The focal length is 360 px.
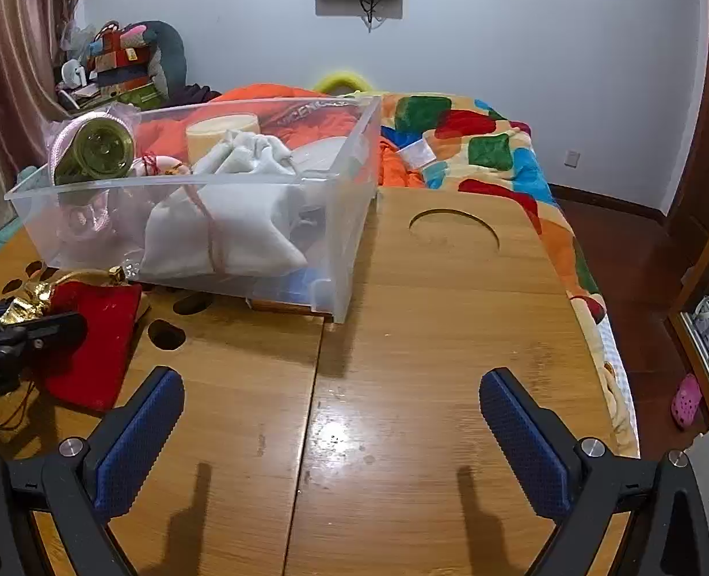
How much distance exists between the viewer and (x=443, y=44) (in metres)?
1.379

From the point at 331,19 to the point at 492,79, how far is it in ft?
2.767

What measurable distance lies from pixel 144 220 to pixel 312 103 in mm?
159

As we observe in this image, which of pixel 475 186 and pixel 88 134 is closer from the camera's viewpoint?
pixel 88 134

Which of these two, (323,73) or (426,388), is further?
(323,73)

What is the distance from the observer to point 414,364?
17.3cm

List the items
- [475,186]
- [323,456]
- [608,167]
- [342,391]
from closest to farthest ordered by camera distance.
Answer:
[323,456], [342,391], [475,186], [608,167]

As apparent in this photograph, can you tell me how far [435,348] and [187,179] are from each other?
0.480ft

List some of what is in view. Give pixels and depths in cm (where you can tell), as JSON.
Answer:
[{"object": "cream cylinder", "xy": [224, 129]}, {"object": "orange quilt", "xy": [267, 91]}, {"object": "gold pouch", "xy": [28, 302], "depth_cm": 14.6}, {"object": "red pouch", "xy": [97, 339], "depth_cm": 15.4}, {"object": "bin", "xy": [336, 247], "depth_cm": 15.2}]

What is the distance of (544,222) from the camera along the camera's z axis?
541mm

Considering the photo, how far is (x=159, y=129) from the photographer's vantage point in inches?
10.64

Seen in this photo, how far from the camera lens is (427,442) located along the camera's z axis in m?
0.142

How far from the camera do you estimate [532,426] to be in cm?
7.7

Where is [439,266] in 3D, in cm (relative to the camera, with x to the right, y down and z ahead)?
(5.6, -1.4, 23.0)

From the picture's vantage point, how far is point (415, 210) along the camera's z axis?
276 millimetres

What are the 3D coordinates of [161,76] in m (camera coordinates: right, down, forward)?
(-0.980, -1.091, 1.395)

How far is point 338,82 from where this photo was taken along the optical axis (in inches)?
61.48

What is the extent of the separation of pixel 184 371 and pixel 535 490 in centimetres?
15.9
